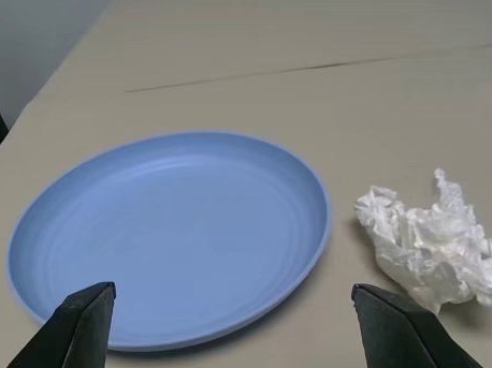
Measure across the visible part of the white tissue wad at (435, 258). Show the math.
Physical size ≈ 4.2 cm
Edges: (402, 286), (477, 224)
Size in the image = √((477 − 402)² + (286 − 224)²) = 97 px
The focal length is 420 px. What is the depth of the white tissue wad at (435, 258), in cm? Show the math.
Distance from the camera = focal length × physical size / size in the image = 420 × 4.2 / 97 = 18.2 cm
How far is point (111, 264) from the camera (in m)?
0.251
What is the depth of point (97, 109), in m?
0.444
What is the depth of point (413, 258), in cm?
19.5
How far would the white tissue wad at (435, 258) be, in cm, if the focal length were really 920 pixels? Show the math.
Distance from the camera = focal length × physical size / size in the image = 920 × 4.2 / 97 = 39.8 cm
